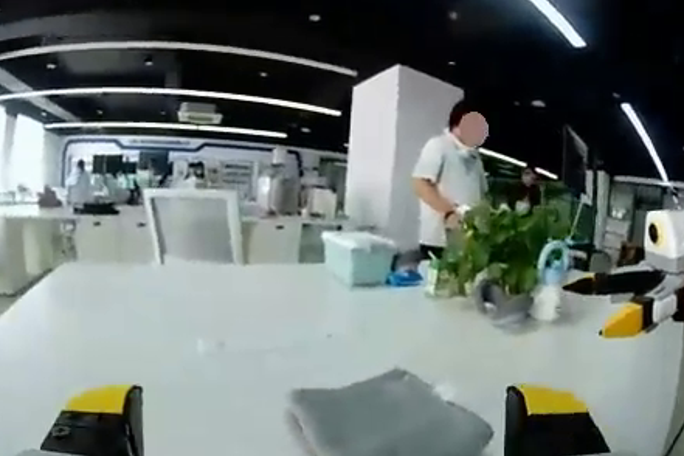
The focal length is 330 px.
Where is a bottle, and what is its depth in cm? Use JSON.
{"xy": [548, 298], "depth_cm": 69.2}
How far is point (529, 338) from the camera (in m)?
0.60
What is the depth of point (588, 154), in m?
1.73
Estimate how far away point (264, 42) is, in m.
3.22
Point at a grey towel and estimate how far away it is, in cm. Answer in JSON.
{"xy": [386, 438], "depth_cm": 28.8}
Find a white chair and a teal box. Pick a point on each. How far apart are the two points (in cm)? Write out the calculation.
White chair: pixel (196, 224), depth ≈ 120.7 cm
Teal box: pixel (359, 256), depth ≈ 95.8 cm
Offset across the image ≈ 62.5 cm
Depth offset = 120.7 - 95.8 = 24.9 cm
Distance = √(offset across the image² + depth offset²) = √(62.5² + 24.9²) = 67.3 cm
